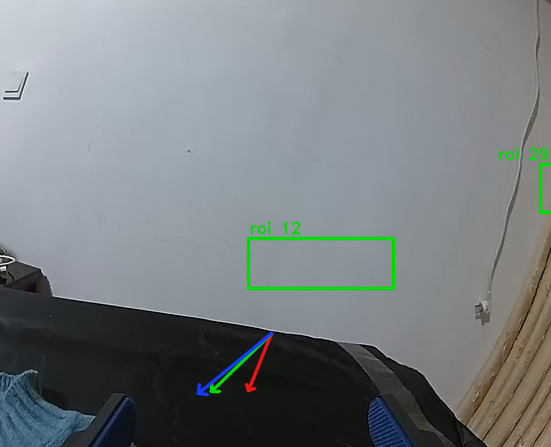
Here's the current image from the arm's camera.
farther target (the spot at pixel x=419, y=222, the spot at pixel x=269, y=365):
The spot at pixel x=419, y=222
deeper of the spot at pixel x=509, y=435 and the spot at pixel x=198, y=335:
The spot at pixel x=509, y=435
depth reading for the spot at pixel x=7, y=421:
141 mm
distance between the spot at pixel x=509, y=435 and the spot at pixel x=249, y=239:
1052 mm
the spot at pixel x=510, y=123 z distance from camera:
903 mm
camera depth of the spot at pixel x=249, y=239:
877 mm
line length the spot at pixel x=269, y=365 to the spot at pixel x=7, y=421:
286 mm
